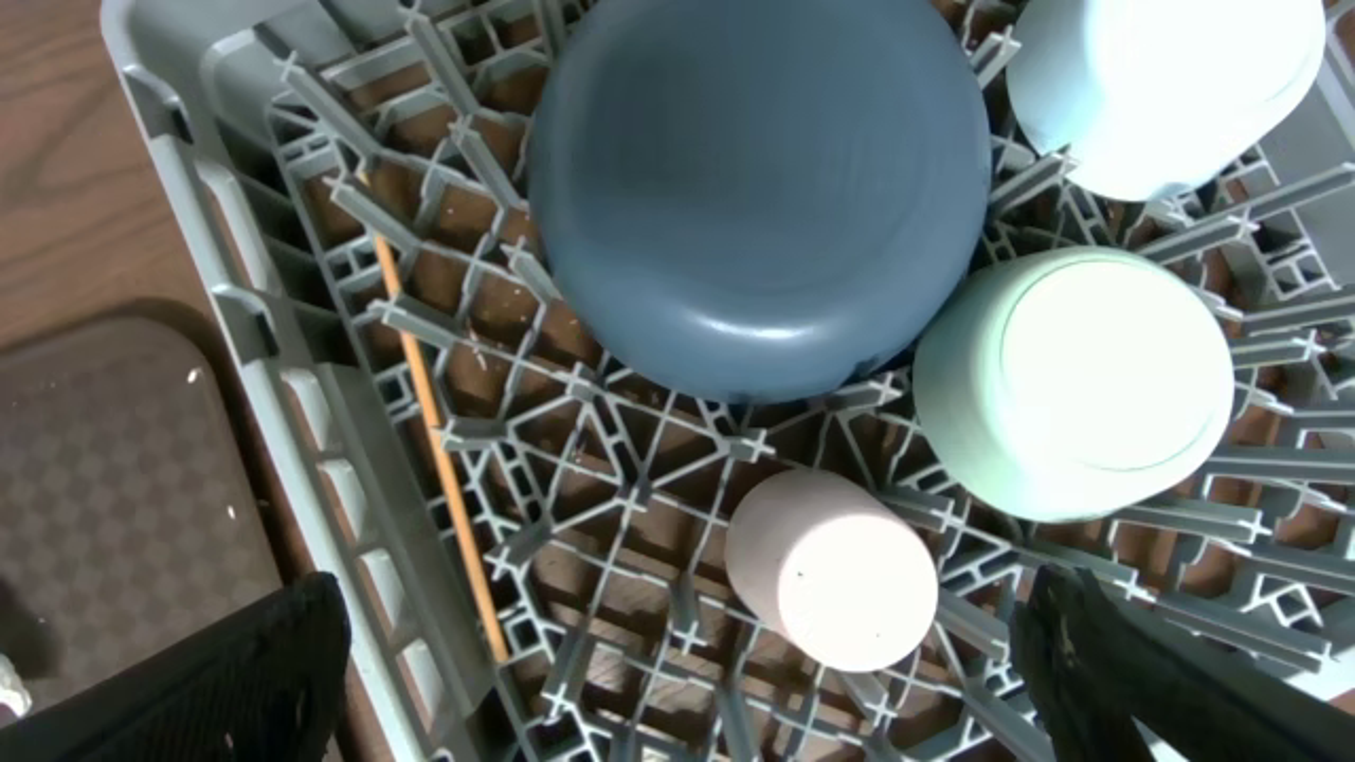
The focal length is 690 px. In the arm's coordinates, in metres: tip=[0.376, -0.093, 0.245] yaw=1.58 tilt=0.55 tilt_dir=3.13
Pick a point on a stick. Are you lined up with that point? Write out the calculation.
Stick: pixel (420, 377)
Going straight down, the gripper lands at: (666, 510)
Error right in the picture ~ -0.116 m
Error up in the picture ~ 0.063 m
Picture right, in the arm's axes = (cos(yaw), sin(yaw)) = (cos(1.58), sin(1.58)) = (-0.009, 1.000)
Picture up, in the arm's axes = (-sin(yaw), cos(yaw)) = (-1.000, -0.009)
Move = error right * picture right + error up * picture up = -0.116 * (-0.009, 1.000) + 0.063 * (-1.000, -0.009) = (-0.062, -0.117) m
Target = tip + move = (0.376, -0.093) + (-0.062, -0.117) = (0.314, -0.210) m
Length of the move = sqrt((-0.062)**2 + (-0.117)**2) = 0.132 m
Lined up (within 0.02 m)? 0.132 >= 0.02, so no
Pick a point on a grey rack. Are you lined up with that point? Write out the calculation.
Grey rack: pixel (589, 536)
Going straight down, the gripper lands at: (666, 510)
Error right in the picture ~ -0.038 m
Error up in the picture ~ -0.013 m
Picture right, in the arm's axes = (cos(yaw), sin(yaw)) = (cos(1.58), sin(1.58)) = (-0.009, 1.000)
Picture up, in the arm's axes = (-sin(yaw), cos(yaw)) = (-1.000, -0.009)
Move = error right * picture right + error up * picture up = -0.038 * (-0.009, 1.000) + (-0.013) * (-1.000, -0.009) = (0.013, -0.038) m
Target = tip + move = (0.376, -0.093) + (0.013, -0.038) = (0.389, -0.131) m
Length of the move = sqrt(0.013**2 + (-0.038)**2) = 0.040 m
Lined up (within 0.02 m)? 0.040 >= 0.02, so no
